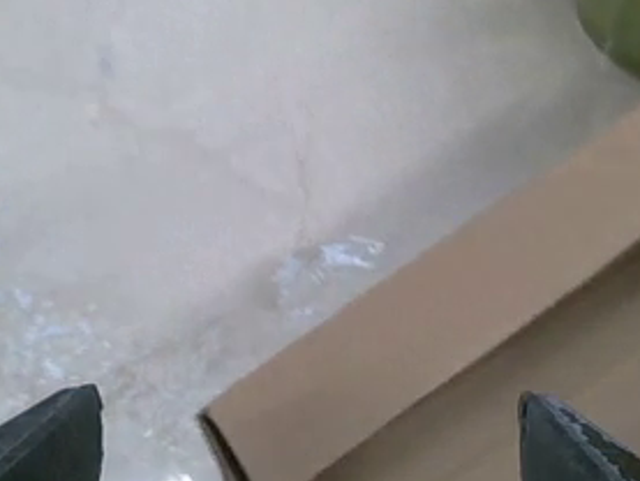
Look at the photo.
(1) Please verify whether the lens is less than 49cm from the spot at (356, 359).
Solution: Yes
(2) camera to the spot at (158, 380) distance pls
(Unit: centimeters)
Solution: 34.8
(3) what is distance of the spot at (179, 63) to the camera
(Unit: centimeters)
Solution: 38.5
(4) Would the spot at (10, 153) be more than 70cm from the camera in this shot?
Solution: No
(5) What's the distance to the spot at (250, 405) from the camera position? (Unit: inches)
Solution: 8.4
